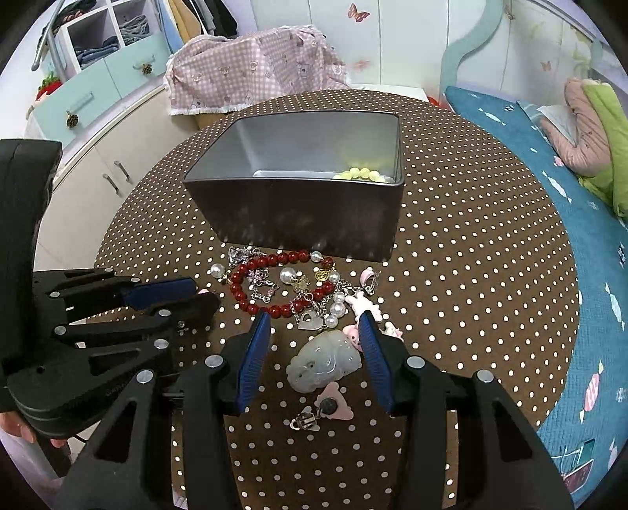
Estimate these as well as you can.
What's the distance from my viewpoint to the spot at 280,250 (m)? 0.184 metres.
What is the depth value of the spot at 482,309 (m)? 0.132 metres.
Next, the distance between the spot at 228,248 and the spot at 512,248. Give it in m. 0.240 metres.
